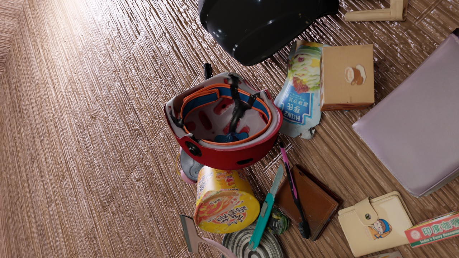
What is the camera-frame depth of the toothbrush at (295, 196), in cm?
63.5
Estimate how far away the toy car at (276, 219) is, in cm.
68.8
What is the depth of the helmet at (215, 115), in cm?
68.2
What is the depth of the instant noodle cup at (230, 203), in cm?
71.2
